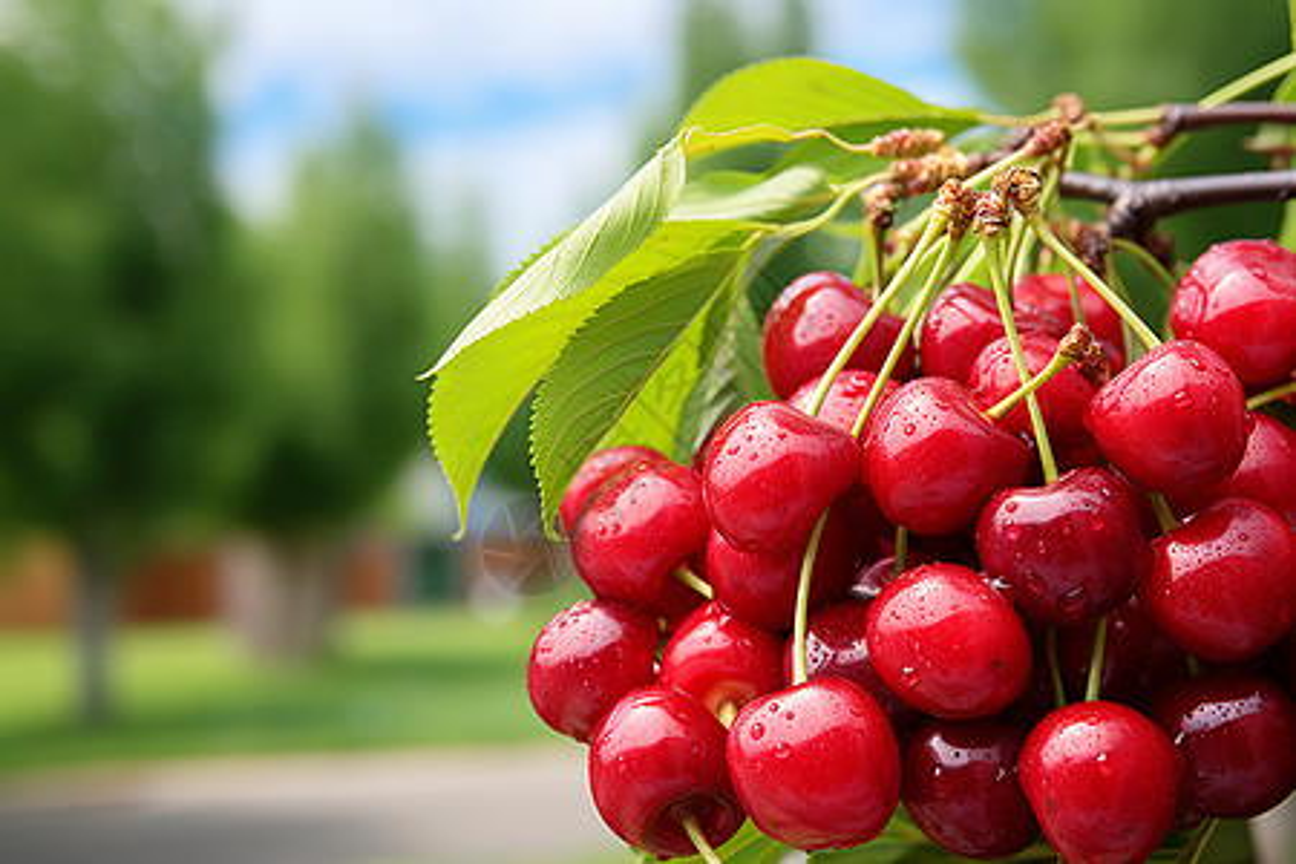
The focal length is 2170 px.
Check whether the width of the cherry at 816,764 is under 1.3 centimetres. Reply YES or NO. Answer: NO
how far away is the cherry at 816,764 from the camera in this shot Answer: 28.0 centimetres
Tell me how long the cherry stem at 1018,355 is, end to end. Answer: 3.4 centimetres
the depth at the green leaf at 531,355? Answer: 33.3 centimetres
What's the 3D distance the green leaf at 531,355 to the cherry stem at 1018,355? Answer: 8.0 centimetres
